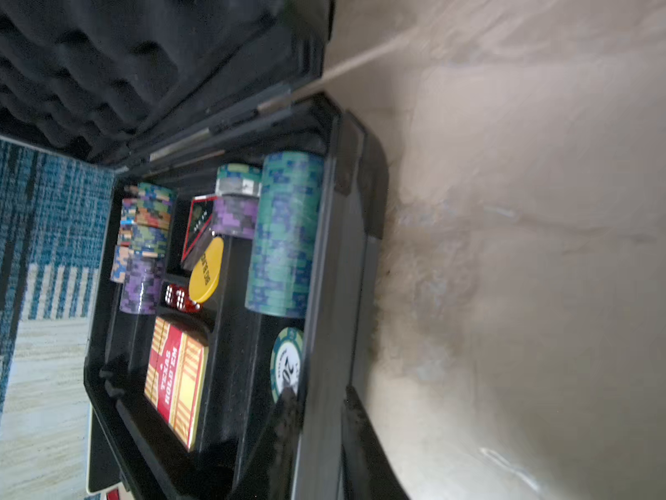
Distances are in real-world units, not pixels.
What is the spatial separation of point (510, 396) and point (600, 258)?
53mm

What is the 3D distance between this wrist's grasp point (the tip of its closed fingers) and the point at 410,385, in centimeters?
5.1

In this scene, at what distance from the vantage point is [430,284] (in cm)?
12.8

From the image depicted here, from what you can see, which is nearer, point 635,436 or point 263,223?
point 635,436

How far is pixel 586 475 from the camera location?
0.302 ft

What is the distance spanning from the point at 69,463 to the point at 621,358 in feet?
2.053

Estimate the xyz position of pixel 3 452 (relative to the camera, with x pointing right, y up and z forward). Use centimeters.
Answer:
(-42.7, -24.5, 34.1)

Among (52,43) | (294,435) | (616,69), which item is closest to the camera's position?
(294,435)

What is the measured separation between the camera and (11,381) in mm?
345

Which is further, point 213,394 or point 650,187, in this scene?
point 213,394

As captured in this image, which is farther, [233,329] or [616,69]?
[233,329]

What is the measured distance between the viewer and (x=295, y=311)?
138 mm

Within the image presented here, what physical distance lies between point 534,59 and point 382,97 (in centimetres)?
6.6

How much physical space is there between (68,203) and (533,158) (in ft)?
1.753

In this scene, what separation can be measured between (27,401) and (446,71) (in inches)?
22.93

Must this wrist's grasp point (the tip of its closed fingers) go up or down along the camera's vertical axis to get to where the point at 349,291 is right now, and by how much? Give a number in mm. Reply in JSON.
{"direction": "up", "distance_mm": 34}

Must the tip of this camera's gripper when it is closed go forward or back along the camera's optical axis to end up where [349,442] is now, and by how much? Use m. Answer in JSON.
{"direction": "back", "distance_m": 0.022}

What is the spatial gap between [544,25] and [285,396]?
0.526ft

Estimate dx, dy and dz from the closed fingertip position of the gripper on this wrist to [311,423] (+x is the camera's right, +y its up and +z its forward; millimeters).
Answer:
(-3, -7, 4)

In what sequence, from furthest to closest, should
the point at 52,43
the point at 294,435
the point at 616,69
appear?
1. the point at 52,43
2. the point at 616,69
3. the point at 294,435

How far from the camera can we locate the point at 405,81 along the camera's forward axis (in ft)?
0.478

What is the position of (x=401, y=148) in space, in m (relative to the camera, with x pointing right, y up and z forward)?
(0.034, 0.048, 0.143)

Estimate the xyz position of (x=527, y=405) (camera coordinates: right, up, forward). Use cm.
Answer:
(6.8, -5.1, 10.3)

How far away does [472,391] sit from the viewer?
0.113 m

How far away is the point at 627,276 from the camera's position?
92mm

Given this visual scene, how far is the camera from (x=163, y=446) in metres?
0.187

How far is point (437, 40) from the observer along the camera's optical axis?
0.138 meters
